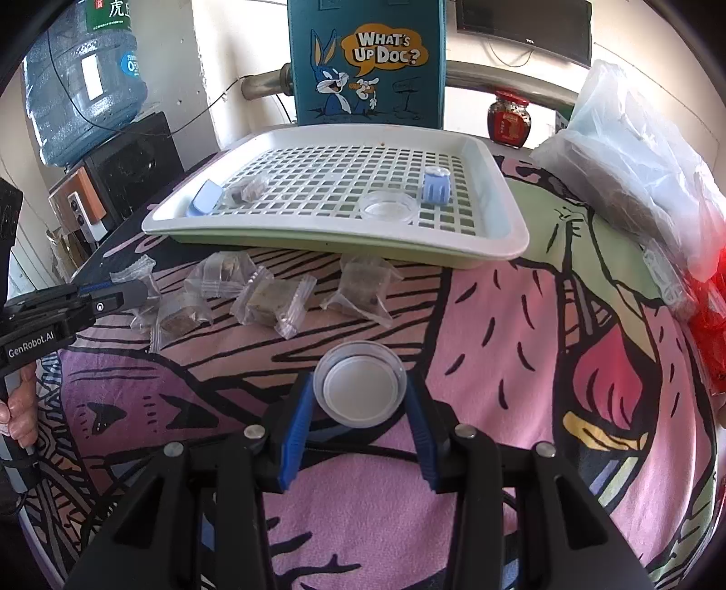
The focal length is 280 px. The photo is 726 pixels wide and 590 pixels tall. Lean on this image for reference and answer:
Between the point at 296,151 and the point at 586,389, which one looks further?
the point at 296,151

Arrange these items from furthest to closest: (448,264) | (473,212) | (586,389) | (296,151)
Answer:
(296,151)
(473,212)
(448,264)
(586,389)

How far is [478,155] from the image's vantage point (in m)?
0.25

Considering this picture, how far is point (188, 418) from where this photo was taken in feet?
0.39

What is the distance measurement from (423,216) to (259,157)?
0.26m

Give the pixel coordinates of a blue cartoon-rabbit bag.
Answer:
(363, 64)

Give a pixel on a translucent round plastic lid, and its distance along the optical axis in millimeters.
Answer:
[361, 386], 125 millimeters

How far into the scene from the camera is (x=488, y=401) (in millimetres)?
119

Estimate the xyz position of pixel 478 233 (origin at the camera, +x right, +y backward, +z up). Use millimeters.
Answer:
(87, -187, 54)

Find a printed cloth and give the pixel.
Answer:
[499, 327]

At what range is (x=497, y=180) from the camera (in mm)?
196

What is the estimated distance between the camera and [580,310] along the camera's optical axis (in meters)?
0.15

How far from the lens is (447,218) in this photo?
0.651 feet

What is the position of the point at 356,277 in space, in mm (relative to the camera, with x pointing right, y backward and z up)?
(-2, -159, 16)

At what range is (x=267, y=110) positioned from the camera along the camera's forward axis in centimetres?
55.0

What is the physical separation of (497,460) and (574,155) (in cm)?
37.3

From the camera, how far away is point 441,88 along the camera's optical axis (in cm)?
31.8

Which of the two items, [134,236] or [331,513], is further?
[134,236]

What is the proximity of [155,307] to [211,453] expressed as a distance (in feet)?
0.46

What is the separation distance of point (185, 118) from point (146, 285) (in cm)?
50.0
